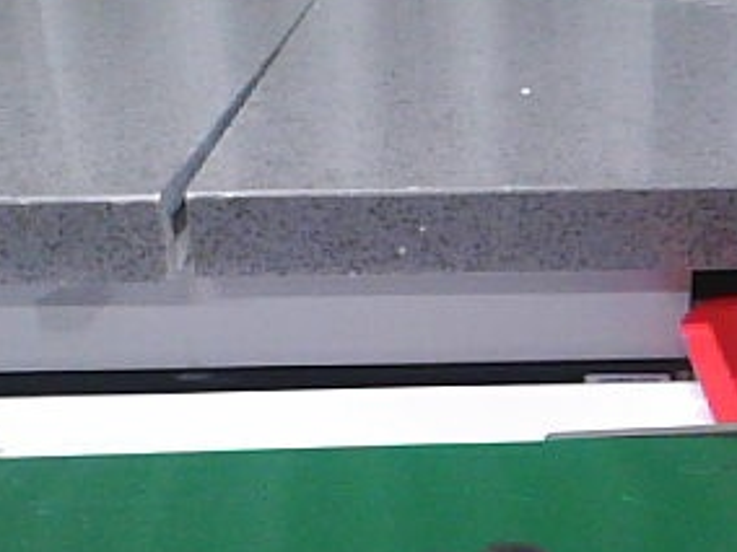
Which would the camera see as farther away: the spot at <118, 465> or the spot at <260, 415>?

the spot at <260, 415>

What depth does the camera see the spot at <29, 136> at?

62.8 centimetres

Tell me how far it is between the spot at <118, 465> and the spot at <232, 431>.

16.0 centimetres

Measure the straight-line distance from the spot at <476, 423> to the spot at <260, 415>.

9.4 centimetres

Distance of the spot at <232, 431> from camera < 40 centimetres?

no

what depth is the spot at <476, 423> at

53.8 centimetres

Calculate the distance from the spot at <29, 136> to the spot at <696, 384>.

33.4 centimetres

